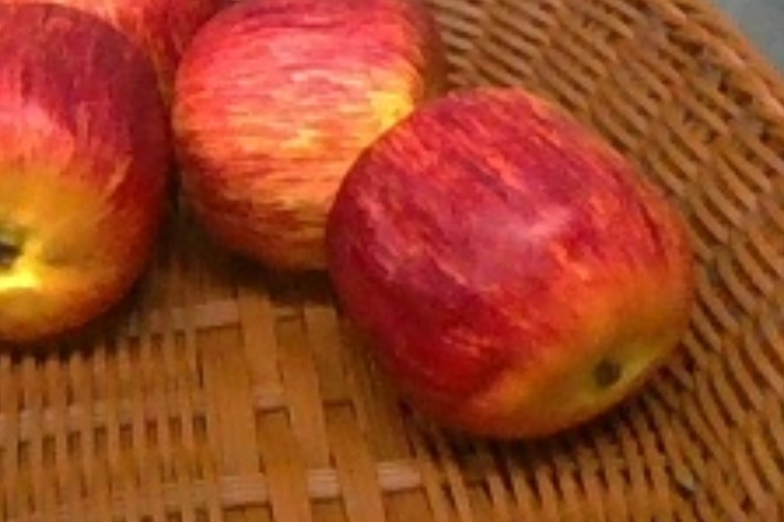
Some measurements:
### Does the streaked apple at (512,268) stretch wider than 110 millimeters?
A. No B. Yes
A

